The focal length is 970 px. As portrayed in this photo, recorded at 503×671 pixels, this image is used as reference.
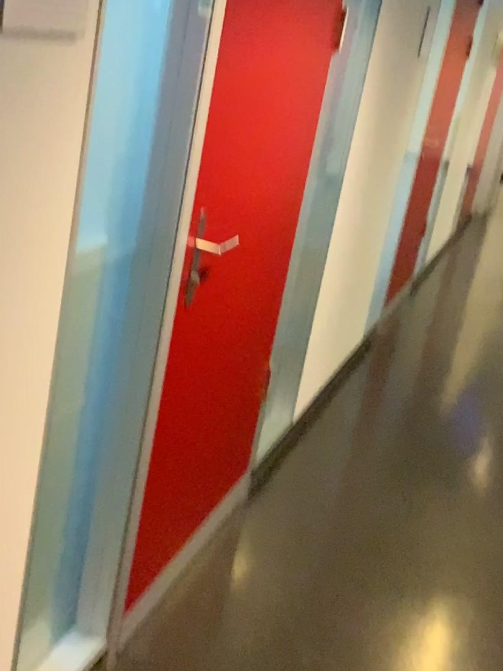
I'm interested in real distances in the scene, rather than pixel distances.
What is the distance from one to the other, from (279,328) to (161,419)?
1.00m

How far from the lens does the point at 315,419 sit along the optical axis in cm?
408

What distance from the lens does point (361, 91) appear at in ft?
11.0

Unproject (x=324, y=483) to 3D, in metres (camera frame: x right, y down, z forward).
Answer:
(0.27, 0.54, 3.54)

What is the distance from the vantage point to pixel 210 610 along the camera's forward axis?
2.70 meters

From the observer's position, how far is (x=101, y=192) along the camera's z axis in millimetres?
1905

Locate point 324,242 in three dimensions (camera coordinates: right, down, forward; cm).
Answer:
(26, -33, 339)

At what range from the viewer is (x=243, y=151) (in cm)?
233

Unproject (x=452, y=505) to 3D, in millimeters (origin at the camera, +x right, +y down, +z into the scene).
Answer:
(737, 625, 3558)

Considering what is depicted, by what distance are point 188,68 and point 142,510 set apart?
110 centimetres

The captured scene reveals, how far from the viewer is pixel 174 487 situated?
2.57m

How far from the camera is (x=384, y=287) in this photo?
4903 mm

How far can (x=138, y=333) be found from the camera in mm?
2117

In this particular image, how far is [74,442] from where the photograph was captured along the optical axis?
211 centimetres
